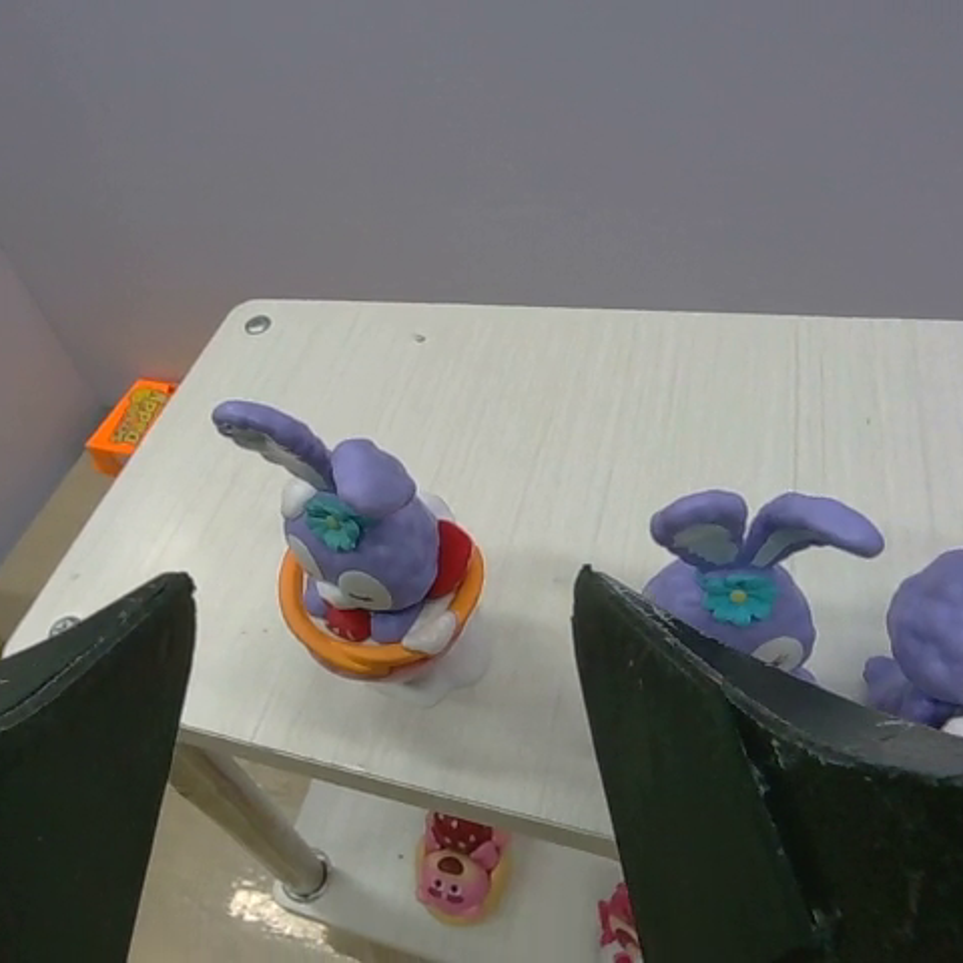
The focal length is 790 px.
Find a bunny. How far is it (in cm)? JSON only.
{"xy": [378, 552], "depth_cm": 16.6}
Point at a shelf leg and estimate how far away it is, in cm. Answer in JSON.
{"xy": [207, 781], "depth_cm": 33.8}
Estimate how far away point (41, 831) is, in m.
0.085
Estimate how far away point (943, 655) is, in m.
0.151
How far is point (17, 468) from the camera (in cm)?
84.5
